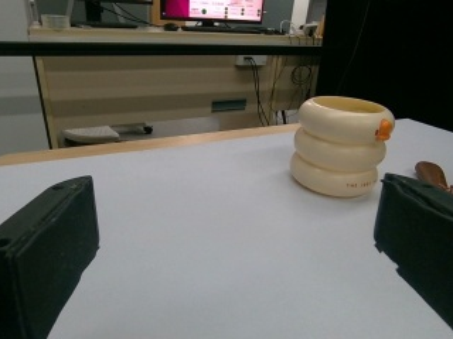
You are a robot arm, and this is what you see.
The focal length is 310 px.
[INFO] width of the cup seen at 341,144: 10.0 centimeters
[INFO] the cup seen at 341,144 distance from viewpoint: 32.9 centimeters
